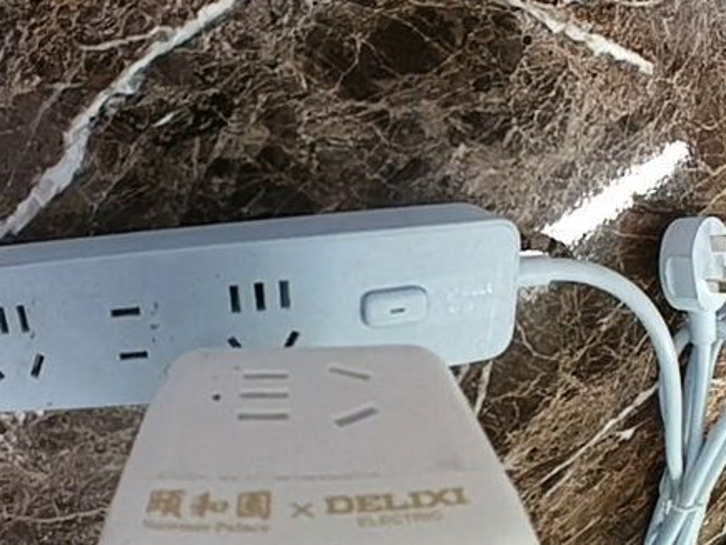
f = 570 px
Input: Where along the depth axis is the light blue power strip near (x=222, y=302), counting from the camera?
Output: around 143 millimetres
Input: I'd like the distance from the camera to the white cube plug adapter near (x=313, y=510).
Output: around 65 millimetres
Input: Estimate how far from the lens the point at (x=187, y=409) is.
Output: around 86 millimetres
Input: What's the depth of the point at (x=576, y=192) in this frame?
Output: around 189 millimetres
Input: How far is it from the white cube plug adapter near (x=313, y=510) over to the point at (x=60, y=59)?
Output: around 136 millimetres
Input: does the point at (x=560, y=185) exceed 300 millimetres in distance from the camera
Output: no
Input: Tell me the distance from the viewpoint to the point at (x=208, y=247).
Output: around 138 millimetres
